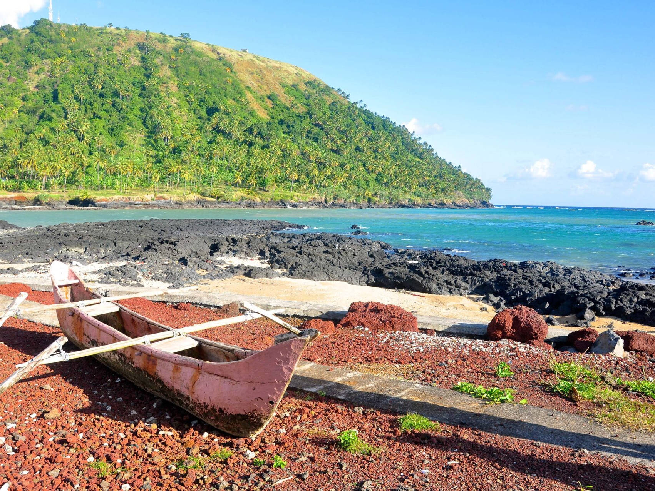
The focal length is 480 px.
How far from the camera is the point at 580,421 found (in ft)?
17.8

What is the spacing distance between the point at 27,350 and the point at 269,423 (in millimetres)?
4711

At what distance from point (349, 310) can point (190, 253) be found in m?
13.7

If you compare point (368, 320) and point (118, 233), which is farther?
point (118, 233)

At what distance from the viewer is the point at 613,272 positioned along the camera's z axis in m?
27.0

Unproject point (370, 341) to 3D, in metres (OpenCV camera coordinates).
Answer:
(0.76, 1.73, 8.67)

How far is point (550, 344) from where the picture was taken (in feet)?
29.3

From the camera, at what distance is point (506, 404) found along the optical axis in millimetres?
5822

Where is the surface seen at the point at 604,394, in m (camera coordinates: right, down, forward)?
(3.49, 1.88, 6.11)

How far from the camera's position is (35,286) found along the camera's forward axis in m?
12.9

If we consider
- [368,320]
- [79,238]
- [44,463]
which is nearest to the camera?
[44,463]

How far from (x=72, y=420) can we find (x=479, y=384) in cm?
498

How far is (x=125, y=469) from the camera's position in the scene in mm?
4440

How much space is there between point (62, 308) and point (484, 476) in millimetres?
6488

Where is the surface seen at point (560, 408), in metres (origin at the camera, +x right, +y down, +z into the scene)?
(2.79, 1.96, 5.82)

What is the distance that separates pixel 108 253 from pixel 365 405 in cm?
1936

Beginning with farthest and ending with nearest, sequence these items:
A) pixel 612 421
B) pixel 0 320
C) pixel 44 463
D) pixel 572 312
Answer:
pixel 572 312 → pixel 0 320 → pixel 612 421 → pixel 44 463

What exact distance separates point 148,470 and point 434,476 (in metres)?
2.57

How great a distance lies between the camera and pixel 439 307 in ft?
47.0

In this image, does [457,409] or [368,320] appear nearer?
[457,409]

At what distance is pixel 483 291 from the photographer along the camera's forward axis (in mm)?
18594

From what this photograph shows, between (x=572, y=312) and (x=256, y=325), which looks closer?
(x=256, y=325)

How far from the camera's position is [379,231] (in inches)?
2084
